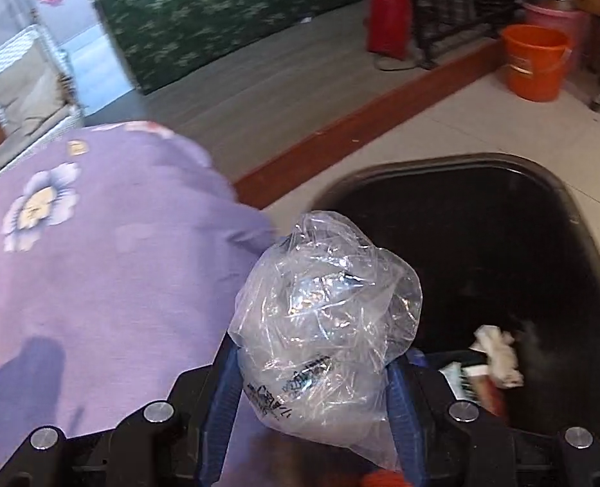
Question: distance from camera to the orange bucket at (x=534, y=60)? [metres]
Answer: 1.21

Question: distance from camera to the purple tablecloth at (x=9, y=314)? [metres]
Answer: 0.28

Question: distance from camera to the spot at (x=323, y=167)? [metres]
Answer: 1.37

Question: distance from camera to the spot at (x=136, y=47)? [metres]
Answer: 1.98

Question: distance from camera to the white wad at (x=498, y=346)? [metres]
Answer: 0.38

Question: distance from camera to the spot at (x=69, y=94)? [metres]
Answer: 1.28

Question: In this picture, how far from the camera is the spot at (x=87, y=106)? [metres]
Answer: 2.35

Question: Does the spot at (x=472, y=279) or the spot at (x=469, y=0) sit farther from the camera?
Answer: spot at (x=469, y=0)

